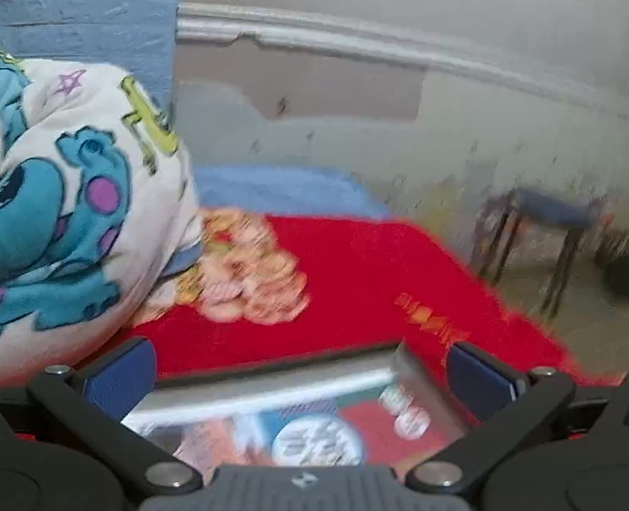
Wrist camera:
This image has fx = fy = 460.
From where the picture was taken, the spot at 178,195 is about 514mm away.
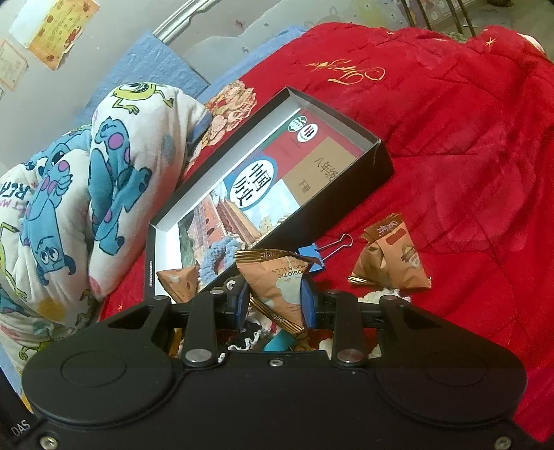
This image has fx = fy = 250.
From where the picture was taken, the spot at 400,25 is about 983mm away.
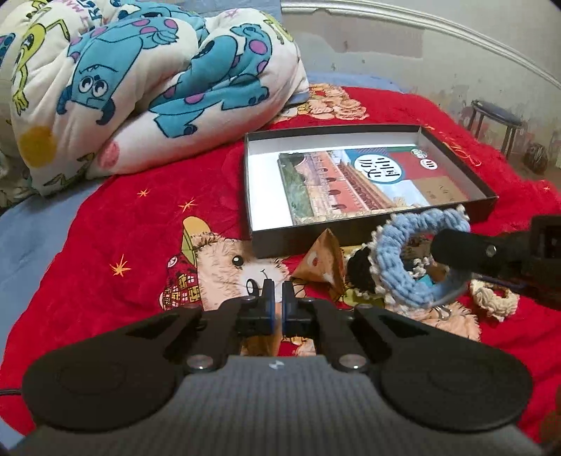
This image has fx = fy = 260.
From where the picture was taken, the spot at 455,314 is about 191mm away.
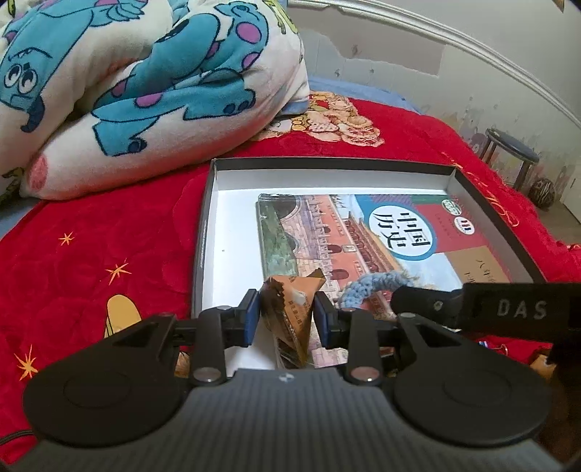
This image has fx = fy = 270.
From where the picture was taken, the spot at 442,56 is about 891mm away.
